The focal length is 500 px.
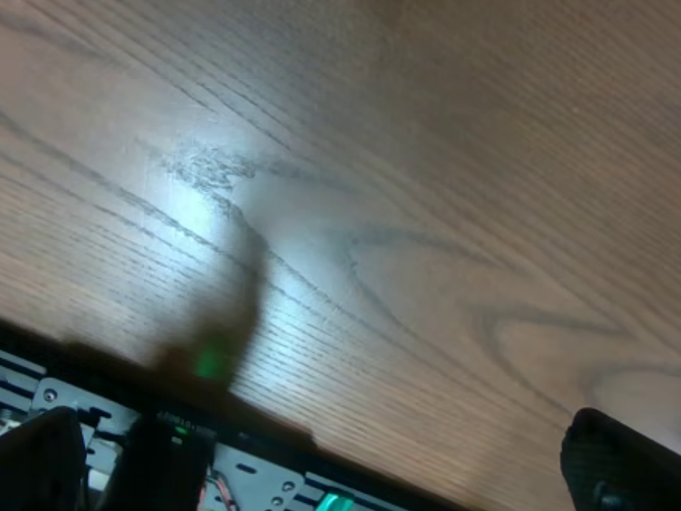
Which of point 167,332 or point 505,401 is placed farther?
point 505,401

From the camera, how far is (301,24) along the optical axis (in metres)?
0.261

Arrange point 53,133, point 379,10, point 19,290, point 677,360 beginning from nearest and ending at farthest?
point 379,10 < point 53,133 < point 19,290 < point 677,360

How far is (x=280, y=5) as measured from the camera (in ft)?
0.842

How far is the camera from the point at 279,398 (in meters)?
0.373

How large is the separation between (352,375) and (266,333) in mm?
70

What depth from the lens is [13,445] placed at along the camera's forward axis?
0.074 m

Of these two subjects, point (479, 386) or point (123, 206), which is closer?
point (123, 206)

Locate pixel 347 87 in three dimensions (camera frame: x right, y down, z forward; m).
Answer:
(0.003, -0.092, 0.276)

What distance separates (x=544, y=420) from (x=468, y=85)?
10.29 inches

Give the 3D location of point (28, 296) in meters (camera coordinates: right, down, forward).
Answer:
(-0.210, 0.028, 0.327)

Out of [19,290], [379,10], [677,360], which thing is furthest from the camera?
[677,360]

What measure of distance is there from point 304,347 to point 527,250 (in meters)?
0.162

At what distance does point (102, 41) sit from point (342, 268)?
0.616ft

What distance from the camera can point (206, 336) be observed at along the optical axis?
34.6 centimetres

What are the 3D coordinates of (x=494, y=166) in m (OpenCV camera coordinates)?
(0.090, -0.052, 0.298)

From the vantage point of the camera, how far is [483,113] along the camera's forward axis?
11.21 inches

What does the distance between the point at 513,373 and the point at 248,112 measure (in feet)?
0.846

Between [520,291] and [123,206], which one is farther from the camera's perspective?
[520,291]

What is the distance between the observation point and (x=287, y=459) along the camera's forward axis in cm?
37.7

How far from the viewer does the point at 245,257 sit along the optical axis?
0.320 metres

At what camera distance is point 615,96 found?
0.929 feet

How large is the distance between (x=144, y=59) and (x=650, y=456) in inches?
10.93
